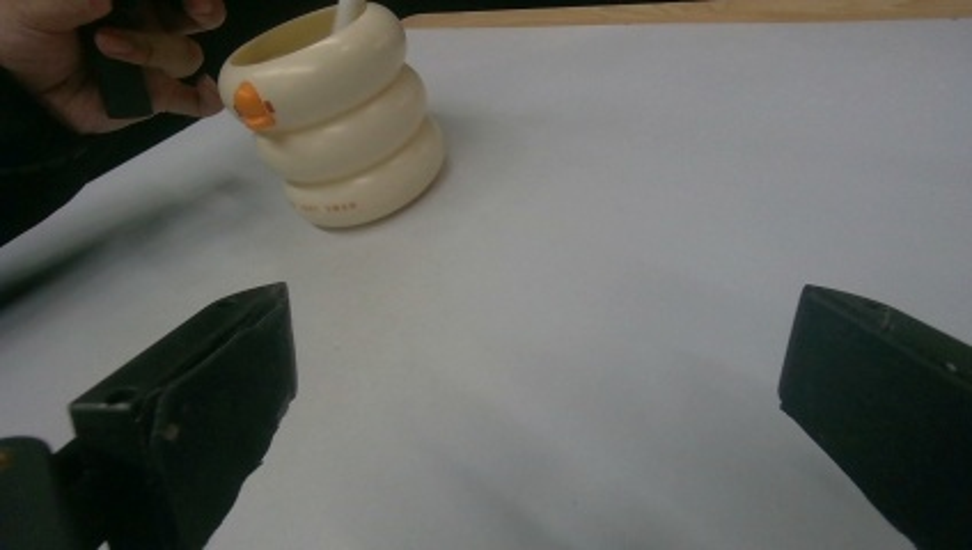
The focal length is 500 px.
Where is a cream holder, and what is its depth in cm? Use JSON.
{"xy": [322, 88], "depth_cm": 23.4}
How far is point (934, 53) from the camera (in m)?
0.26
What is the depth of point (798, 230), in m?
0.20
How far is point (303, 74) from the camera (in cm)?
23.0
